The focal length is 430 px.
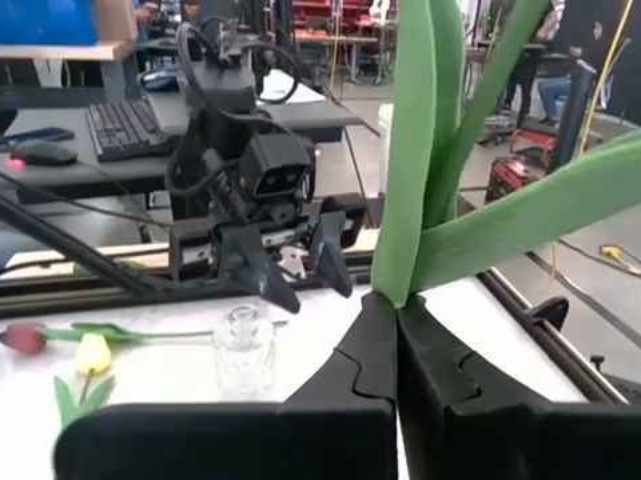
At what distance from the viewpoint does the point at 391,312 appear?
92mm

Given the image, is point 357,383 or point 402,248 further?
point 402,248

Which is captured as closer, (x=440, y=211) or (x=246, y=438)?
(x=246, y=438)

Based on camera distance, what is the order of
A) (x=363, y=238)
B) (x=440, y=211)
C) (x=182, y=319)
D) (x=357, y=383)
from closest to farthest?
(x=357, y=383) → (x=440, y=211) → (x=182, y=319) → (x=363, y=238)

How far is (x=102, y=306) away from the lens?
583 mm

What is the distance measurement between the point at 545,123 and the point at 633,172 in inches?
184.53

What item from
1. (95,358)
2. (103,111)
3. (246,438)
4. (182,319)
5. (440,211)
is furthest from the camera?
(103,111)

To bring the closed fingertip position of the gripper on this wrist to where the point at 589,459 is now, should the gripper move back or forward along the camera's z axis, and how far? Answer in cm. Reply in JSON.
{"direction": "back", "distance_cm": 7.5}

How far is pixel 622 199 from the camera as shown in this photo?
0.285 feet

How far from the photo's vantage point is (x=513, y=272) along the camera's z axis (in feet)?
7.837

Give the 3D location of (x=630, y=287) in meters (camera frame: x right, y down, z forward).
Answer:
(1.753, 0.268, 2.301)

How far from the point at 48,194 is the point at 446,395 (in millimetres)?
920

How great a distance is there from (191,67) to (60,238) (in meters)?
0.291

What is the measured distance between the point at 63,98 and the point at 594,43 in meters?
4.394

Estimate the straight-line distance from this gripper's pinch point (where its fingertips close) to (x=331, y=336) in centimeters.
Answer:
46.2

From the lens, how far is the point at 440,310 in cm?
61.8

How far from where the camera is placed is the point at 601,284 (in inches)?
91.37

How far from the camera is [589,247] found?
2724 millimetres

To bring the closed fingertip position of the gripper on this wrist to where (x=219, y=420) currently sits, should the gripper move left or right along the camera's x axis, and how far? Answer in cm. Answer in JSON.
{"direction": "left", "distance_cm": 2.6}

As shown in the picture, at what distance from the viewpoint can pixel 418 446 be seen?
0.074m

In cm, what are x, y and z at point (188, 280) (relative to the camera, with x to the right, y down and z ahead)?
(-11.0, 3.4, 37.1)

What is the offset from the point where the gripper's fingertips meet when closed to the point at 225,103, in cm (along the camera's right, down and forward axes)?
(-10.1, -13.9, 27.6)

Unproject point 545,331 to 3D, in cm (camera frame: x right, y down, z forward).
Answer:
(30.6, 12.4, 56.3)

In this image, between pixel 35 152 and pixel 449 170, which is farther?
pixel 35 152

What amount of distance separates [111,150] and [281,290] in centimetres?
70.7

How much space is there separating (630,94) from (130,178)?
570.7 cm

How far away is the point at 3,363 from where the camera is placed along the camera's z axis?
500mm
